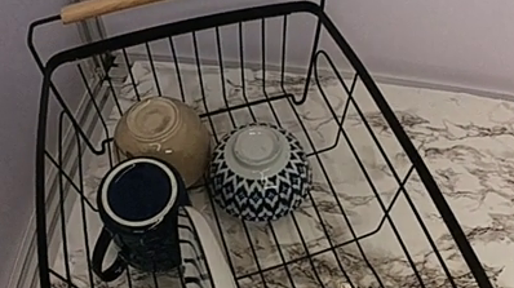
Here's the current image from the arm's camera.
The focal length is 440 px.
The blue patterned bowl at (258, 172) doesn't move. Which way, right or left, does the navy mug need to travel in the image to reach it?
right
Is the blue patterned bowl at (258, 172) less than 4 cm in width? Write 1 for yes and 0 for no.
0
